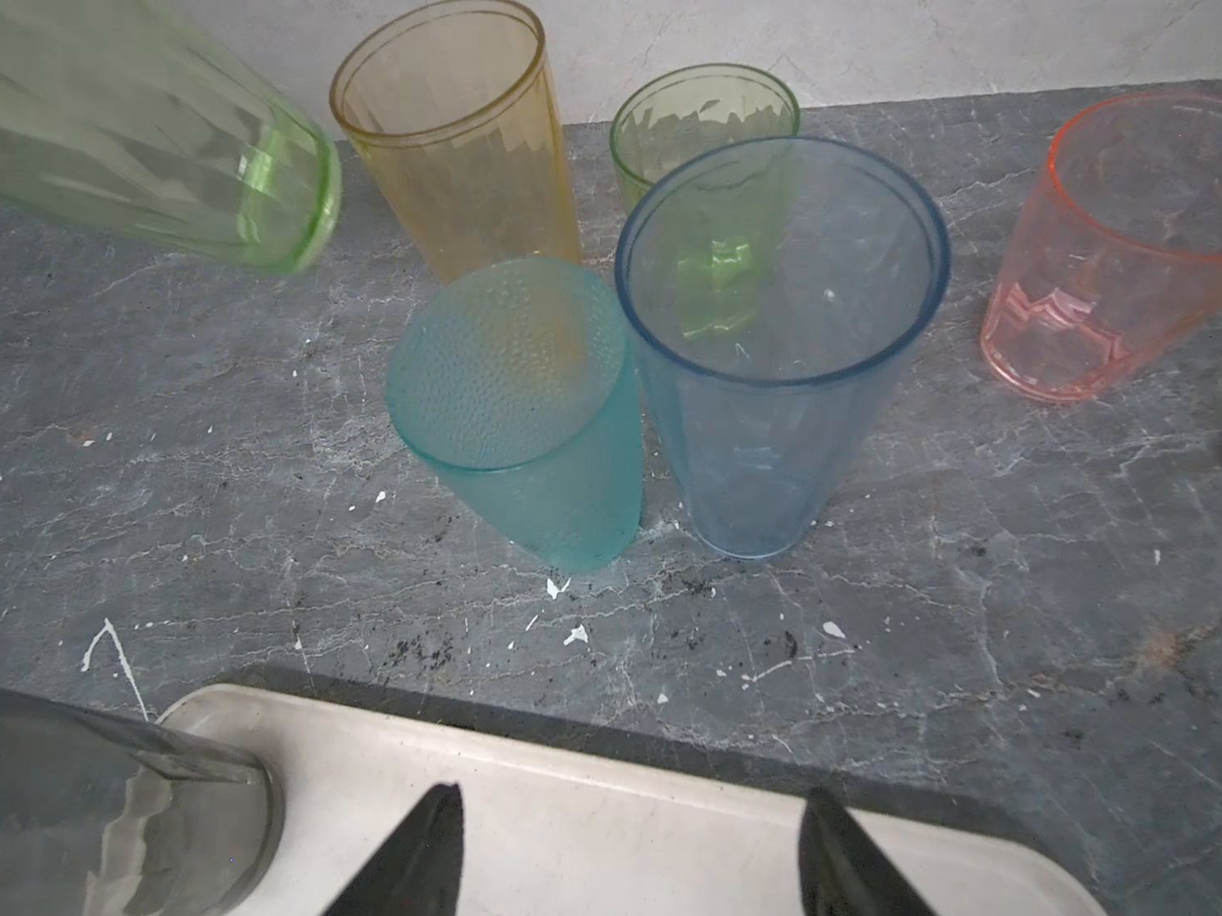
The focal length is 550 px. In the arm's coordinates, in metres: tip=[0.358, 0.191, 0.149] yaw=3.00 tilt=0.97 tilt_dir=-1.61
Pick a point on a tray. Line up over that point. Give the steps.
Tray: pixel (627, 879)
Spot straight below the gripper: (674, 810)
Error right in the image ≈ -0.018 m
Error up in the image ≈ -0.021 m
Image right, in the arm's axes = (cos(yaw), sin(yaw)) = (cos(3.00), sin(3.00)) = (-0.990, 0.141)
Image up, in the arm's axes = (-sin(yaw), cos(yaw)) = (-0.141, -0.990)
Move = error right * image right + error up * image up = -0.018 * (-0.990, 0.141) + (-0.021) * (-0.141, -0.990) = (0.021, 0.018) m
Target = tip + move = (0.358, 0.191) + (0.021, 0.018) = (0.379, 0.209) m
Distance to move = sqrt(0.021^2 + 0.018^2) = 0.028 m
Lined up before moving (within 0.02 m)? 0.028 >= 0.02, so no
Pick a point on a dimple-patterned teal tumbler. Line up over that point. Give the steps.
Dimple-patterned teal tumbler: pixel (512, 372)
Spot straight below the gripper: (674, 810)
Error right in the image ≈ -0.038 m
Error up in the image ≈ 0.114 m
Image right, in the arm's axes = (cos(yaw), sin(yaw)) = (cos(3.00), sin(3.00)) = (-0.990, 0.141)
Image up, in the arm's axes = (-sin(yaw), cos(yaw)) = (-0.141, -0.990)
Move = error right * image right + error up * image up = -0.038 * (-0.990, 0.141) + 0.114 * (-0.141, -0.990) = (0.022, -0.118) m
Target = tip + move = (0.358, 0.191) + (0.022, -0.118) = (0.380, 0.073) m
Distance to move = sqrt(0.022^2 + (-0.118)^2) = 0.120 m
Lined up before moving (within 0.02 m)? 0.120 >= 0.02, so no
